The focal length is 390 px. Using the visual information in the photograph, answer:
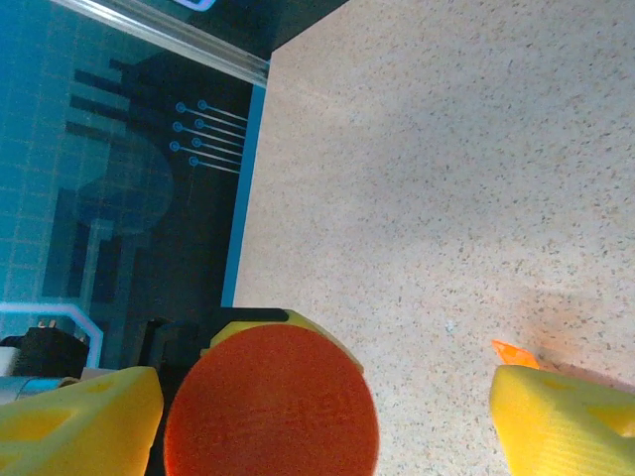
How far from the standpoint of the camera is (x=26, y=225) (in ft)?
1.941

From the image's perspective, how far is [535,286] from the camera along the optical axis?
11.80 inches

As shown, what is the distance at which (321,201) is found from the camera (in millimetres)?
541

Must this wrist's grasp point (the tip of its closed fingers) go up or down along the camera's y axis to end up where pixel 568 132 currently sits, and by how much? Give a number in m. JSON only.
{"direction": "up", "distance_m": 0.119}

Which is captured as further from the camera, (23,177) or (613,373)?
(23,177)

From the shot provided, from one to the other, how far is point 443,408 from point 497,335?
0.283 ft

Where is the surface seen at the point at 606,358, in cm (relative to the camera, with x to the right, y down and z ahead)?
(19.2, 7.8, 25.7)

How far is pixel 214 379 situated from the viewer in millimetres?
92

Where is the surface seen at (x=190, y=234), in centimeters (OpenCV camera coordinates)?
(-24.7, -1.4, 74.3)

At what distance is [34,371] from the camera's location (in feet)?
0.393

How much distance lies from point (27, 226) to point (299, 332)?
66.7cm

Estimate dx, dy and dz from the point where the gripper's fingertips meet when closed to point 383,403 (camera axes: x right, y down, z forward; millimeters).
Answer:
(66, 133, 310)

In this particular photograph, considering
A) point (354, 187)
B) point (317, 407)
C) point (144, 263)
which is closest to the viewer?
point (317, 407)

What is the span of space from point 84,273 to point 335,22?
56.6 cm

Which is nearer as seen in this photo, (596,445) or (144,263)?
(596,445)

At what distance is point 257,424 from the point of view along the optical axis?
87 mm

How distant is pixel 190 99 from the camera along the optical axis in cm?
73.2

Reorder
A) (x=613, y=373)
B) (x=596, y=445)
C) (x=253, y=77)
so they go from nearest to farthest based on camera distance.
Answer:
(x=596, y=445), (x=613, y=373), (x=253, y=77)

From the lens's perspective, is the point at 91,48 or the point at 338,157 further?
the point at 91,48

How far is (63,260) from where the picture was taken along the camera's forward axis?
622 millimetres

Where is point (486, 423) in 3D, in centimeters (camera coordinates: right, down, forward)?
(13.7, 14.9, 31.4)

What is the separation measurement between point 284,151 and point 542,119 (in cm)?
41.4

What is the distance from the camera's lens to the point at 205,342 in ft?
0.551

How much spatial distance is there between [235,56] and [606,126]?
2.162 ft

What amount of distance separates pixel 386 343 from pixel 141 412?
35.3 cm

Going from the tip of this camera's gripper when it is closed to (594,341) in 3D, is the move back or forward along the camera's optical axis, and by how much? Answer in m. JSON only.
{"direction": "forward", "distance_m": 0.170}

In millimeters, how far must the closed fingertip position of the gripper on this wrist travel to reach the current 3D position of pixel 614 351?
255
